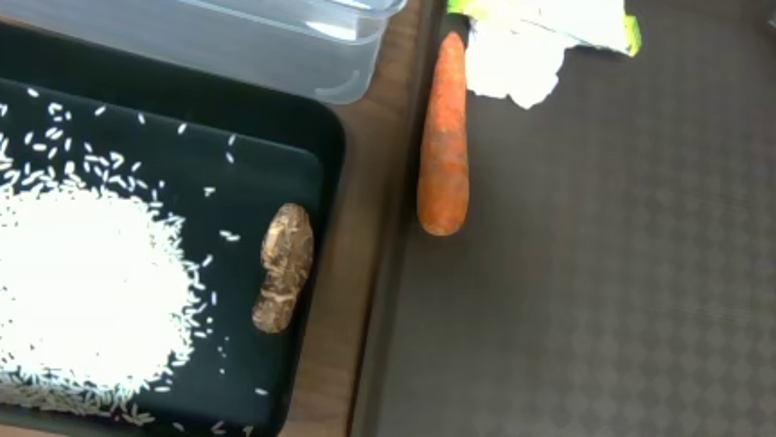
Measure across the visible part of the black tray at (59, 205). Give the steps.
Real span: about 20.0 cm
Edge pixels: (16, 424), (92, 45)
Apparent span = sqrt((92 - 16)^2 + (424 - 45)^2) = 387 px
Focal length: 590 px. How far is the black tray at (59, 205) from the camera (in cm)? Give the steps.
Depth = focal length * real span / apparent span = 590 * 20.0 / 387 = 30.5 cm
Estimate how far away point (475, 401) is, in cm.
31.9
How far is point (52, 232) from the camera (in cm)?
30.3
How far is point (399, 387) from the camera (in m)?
0.314
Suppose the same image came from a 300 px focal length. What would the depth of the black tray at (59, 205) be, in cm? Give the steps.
Depth = focal length * real span / apparent span = 300 * 20.0 / 387 = 15.5 cm
